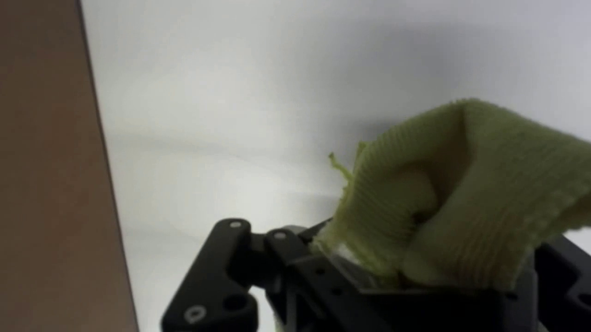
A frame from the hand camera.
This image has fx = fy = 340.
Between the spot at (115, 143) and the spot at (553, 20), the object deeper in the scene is the spot at (115, 143).
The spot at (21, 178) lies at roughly 7.1 in from the camera.
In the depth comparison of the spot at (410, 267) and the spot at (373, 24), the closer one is the spot at (410, 267).
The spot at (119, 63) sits 8.7 in from the camera.
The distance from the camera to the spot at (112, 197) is 10.2 in.
